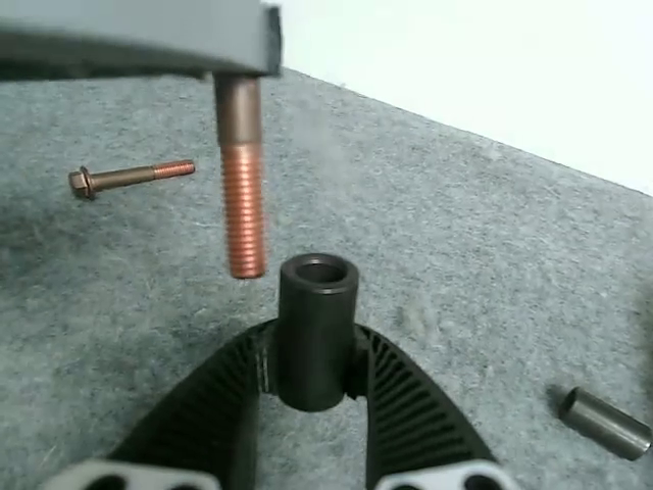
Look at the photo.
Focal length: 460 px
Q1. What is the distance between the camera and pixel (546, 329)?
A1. About 0.263 m.

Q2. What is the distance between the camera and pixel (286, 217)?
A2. About 0.295 m.

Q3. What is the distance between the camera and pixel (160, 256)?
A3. About 0.253 m.

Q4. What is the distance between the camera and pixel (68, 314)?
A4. About 0.217 m.

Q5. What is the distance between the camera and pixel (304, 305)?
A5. About 0.097 m.

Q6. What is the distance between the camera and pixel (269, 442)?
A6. About 0.190 m.

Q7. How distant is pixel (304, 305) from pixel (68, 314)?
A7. About 0.171 m.

